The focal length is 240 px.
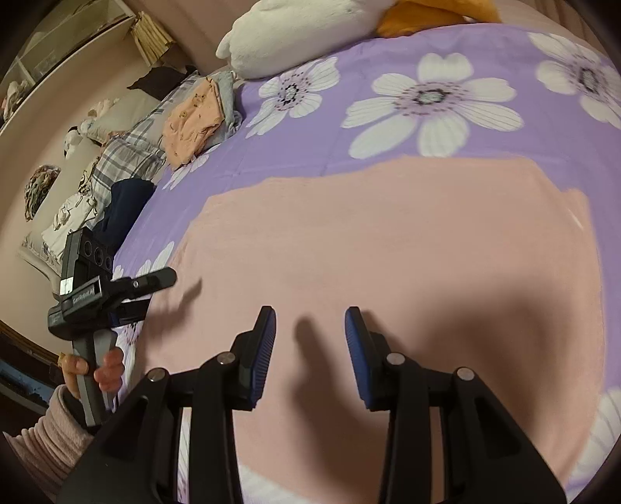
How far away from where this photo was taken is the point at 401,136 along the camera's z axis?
0.21 meters

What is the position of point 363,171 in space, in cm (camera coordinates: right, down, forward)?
(4.6, -7.5, 20.2)

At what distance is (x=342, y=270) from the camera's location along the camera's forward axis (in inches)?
6.42

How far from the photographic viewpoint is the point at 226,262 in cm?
22.4

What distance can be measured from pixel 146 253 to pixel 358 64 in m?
0.53

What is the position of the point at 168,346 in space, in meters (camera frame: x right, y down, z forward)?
(-0.153, 0.097, 0.207)

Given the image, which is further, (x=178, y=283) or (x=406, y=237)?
(x=178, y=283)

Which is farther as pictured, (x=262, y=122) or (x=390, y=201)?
(x=262, y=122)

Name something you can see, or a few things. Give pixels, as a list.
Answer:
- ribbed pink sleeve (51,438)

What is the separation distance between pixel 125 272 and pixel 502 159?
0.67m

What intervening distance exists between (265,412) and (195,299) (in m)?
0.14

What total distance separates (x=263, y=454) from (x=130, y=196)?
31.33 inches

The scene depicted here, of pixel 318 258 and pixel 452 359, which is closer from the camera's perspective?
pixel 452 359

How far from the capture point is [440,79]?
0.777 feet

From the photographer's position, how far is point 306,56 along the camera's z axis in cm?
36.4

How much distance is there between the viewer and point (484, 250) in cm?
11.9

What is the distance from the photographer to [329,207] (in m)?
0.20

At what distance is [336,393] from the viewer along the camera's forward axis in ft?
0.40
